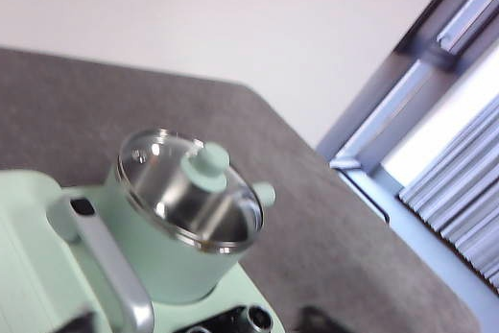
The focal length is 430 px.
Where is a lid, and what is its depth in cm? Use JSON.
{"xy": [179, 180], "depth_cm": 38.2}
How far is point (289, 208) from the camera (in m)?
0.790
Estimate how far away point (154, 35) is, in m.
0.875
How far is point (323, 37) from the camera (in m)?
1.231
